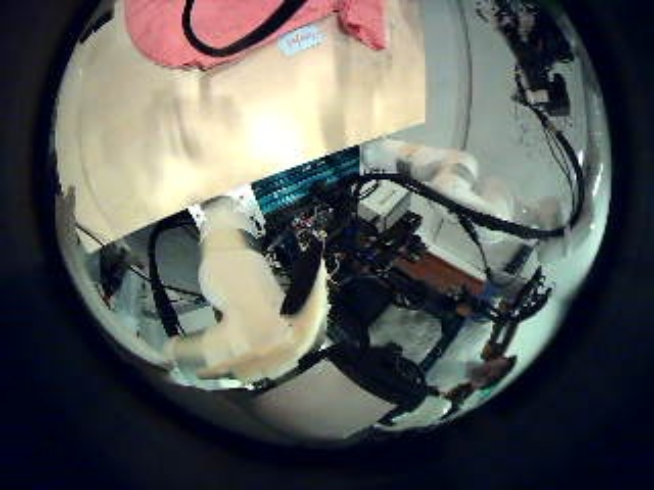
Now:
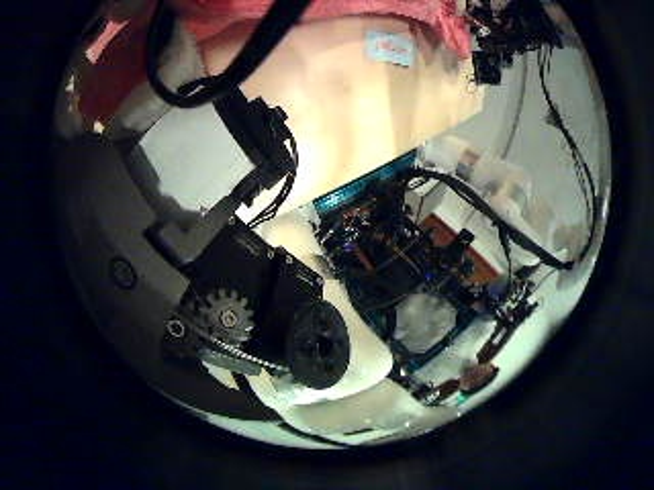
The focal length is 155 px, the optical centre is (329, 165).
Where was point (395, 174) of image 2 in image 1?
[342, 180]
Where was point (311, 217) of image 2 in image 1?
[254, 213]
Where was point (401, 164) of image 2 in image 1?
[347, 169]
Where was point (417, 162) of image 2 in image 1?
[364, 168]
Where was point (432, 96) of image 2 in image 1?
[362, 101]
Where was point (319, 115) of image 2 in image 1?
[255, 103]
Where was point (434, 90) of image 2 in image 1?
[363, 96]
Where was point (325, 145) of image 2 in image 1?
[260, 130]
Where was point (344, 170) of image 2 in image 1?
[279, 157]
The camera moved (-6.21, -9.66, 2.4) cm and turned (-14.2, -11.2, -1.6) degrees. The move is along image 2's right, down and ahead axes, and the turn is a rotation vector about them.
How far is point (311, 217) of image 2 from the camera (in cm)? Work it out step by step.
Match in image 1: (254, 213)
Lens distortion: too large to triangulate
Estimated depth ≈ 33.4 cm
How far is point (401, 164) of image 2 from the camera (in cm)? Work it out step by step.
Match in image 1: (347, 169)
Lens distortion: small
Corrected for the turn = (347, 169) rotated by (14.2, 11.2, 1.6) degrees = (380, 130)
Parallax in y = 130 − 164 = -34 px
Pixels from centre = 130 − 165 = -35 px
Depth = (focal length × move down − pixels from centre × move ahead) / parallax = (155 × (-9.66) − (-35) × 2.4) / (-34) = (-1497.3 − (-84)) / (-34) = -1413.3 / (-34) = 41.6 cm
